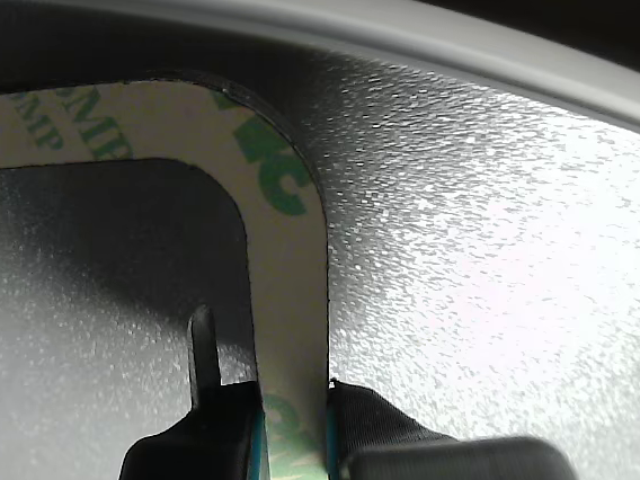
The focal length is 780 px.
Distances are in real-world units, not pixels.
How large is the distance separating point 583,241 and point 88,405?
0.10 metres

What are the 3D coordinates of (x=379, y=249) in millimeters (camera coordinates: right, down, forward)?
(10, 2, 130)

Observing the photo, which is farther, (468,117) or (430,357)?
(430,357)

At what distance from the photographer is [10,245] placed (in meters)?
0.12

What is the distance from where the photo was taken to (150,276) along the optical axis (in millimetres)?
129

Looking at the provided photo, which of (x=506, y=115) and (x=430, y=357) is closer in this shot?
(x=506, y=115)

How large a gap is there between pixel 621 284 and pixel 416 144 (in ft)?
0.17

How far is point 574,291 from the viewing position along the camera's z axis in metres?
0.14

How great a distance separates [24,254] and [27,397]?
36 mm

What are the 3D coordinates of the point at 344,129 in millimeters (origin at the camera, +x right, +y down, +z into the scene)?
(4, -17, 117)

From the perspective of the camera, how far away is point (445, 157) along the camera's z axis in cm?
12.1

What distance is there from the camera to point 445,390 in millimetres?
149

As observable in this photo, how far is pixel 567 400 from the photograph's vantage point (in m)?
0.15

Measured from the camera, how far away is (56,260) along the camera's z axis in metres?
0.13

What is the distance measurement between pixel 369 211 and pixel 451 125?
20 millimetres

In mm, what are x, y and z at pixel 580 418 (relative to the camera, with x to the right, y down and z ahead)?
(57, 39, 157)

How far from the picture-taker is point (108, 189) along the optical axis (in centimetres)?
11.9

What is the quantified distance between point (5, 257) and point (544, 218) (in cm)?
9.4

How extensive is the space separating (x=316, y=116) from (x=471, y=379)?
0.06m

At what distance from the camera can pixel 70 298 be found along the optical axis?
0.430 ft
